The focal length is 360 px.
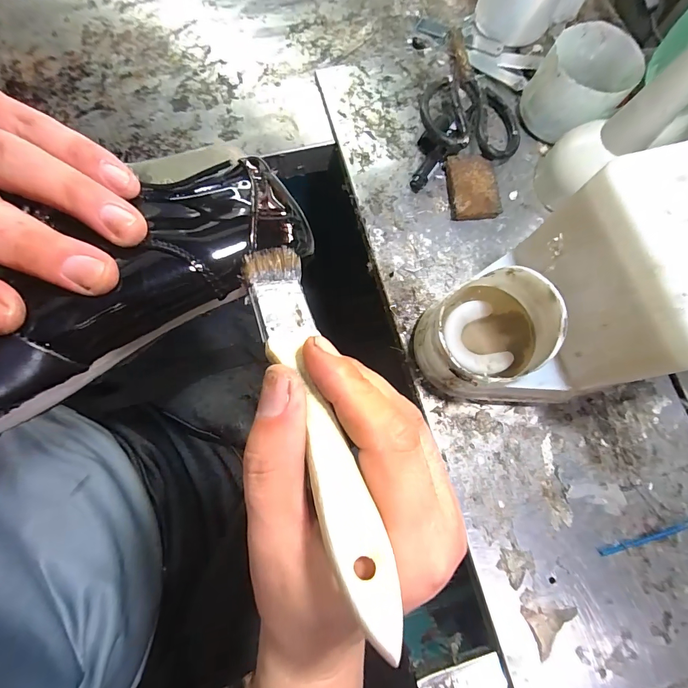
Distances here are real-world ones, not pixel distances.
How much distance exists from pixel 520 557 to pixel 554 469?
80 millimetres

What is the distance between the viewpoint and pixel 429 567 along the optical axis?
11.6 cm

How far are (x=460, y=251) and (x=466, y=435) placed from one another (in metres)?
0.182

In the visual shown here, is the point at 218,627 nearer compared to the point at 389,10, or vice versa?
the point at 218,627

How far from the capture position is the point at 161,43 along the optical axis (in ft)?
1.430

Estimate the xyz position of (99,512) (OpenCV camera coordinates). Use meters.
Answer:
(-0.200, 0.138, 0.298)

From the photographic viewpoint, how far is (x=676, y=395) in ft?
1.119

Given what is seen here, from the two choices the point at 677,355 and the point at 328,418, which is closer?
the point at 328,418

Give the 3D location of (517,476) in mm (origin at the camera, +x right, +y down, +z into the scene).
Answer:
(154, 117, 322)

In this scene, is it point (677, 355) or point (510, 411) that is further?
point (510, 411)

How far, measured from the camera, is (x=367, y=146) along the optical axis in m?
0.397

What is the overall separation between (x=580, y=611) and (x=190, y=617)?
1.197ft

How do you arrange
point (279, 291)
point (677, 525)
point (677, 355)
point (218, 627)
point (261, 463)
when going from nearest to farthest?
point (261, 463)
point (279, 291)
point (677, 355)
point (677, 525)
point (218, 627)

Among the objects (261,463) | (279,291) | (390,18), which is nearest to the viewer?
(261,463)

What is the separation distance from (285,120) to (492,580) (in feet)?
1.631

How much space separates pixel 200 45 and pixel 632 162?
478 mm

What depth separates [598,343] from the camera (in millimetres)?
256

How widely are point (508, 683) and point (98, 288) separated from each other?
0.399m

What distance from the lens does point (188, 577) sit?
0.383 m

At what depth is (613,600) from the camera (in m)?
0.299

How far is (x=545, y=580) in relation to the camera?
30.3cm

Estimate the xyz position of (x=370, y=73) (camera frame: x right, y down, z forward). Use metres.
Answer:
(0.031, -0.311, 0.419)

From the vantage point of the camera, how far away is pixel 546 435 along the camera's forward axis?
329 mm
